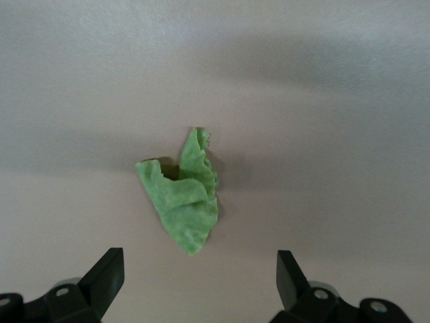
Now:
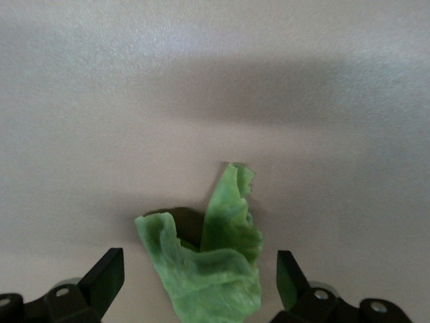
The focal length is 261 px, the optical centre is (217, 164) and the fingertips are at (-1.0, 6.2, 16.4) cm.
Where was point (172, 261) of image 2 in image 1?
[159, 189]
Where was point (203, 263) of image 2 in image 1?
[177, 189]
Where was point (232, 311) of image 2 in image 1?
[200, 225]
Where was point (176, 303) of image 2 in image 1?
[163, 218]
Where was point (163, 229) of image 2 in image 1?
[153, 169]
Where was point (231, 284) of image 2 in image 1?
[197, 205]
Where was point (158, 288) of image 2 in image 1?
[152, 210]
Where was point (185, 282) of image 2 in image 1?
[168, 202]
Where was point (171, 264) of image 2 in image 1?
[158, 191]
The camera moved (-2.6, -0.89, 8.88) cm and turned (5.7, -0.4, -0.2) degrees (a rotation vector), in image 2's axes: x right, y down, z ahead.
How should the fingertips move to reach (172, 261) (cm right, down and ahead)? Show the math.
Same point in image 1: (159, 189)
Lens distortion: small
Without the rotation = (159, 189) rotated by (-5.7, 0.4, 0.2) degrees = (160, 215)
Disparity in y = 215 − 261 = -46 px
Pixels from centre = 215 − 164 = 51 px
Depth = (focal length × move down − pixels from centre × move ahead) ÷ disparity = (261 × (-0.89) − 51 × 8.88) ÷ (-46) = (-232.29 − 452.88) ÷ (-46) = -685.17 ÷ (-46) = 14.9 cm
Right of the camera = (x − centre x) × depth ÷ focal length = (172 − 217) × 14.9 ÷ 261 = -2.6 cm
Down from the camera = (y − centre y) × depth ÷ focal length = (261 − 164) × 14.9 ÷ 261 = 5.5 cm
From the fingertips = (right, down, depth) − fingertips = (-2.6, 5.5, 14.9) − (-1.0, 6.2, 16.4) = (-1.6, -0.7, -1.5) cm
Would closing now pinch that exact spot? yes
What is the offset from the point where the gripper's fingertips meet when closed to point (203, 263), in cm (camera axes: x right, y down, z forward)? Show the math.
Same point in image 1: (177, 189)
Lens distortion: small
Without the rotation = (177, 189) rotated by (-5.7, 0.4, 0.2) degrees = (178, 215)
Disparity in y = 215 − 263 = -48 px
Pixels from centre = 215 − 164 = 51 px
Depth = (focal length × move down − pixels from centre × move ahead) ÷ disparity = (261 × (-0.89) − 51 × 8.88) ÷ (-48) = (-232.29 − 452.88) ÷ (-48) = -685.17 ÷ (-48) = 14.3 cm
Right of the camera = (x − centre x) × depth ÷ focal length = (203 − 217) × 14.3 ÷ 261 = -0.8 cm
Down from the camera = (y − centre y) × depth ÷ focal length = (263 − 164) × 14.3 ÷ 261 = 5.4 cm
From the fingertips = (right, down, depth) − fingertips = (-0.8, 5.4, 14.3) − (-1.0, 6.2, 16.4) = (0.2, -0.8, -2.1) cm
Would closing now pinch that exact spot? yes
